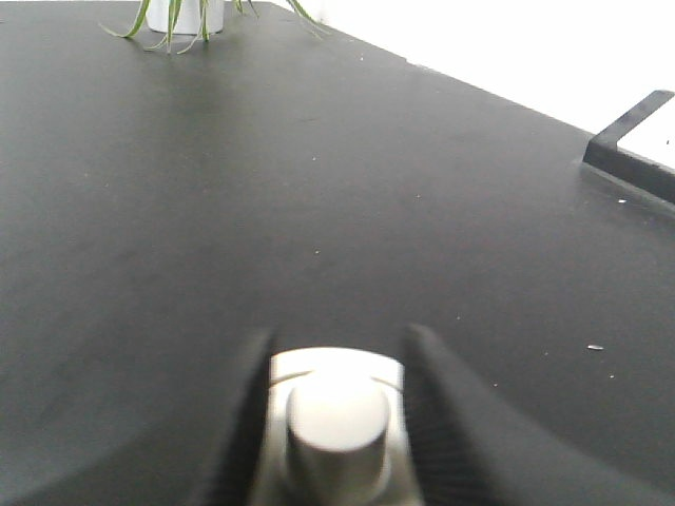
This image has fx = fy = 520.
What is the distance between the camera and the cream-white knobbed lid seen at (335, 412) (centimeters)? No need to be exact. -> 10 centimetres.
Could you estimate how far pixel (186, 323) is from the camera (centimeters)? No need to be exact. -> 29 centimetres.
What's the range from the camera to pixel (331, 187) (centimeters)? No need to be exact. -> 45 centimetres.
What is the depth value of pixel (629, 51) (centimeters)? No need to be exact. -> 56 centimetres.
Between pixel (268, 197) and the cream-white knobbed lid seen at (335, 412), how far is it (centimeters)? No need to be exact. -> 33 centimetres.
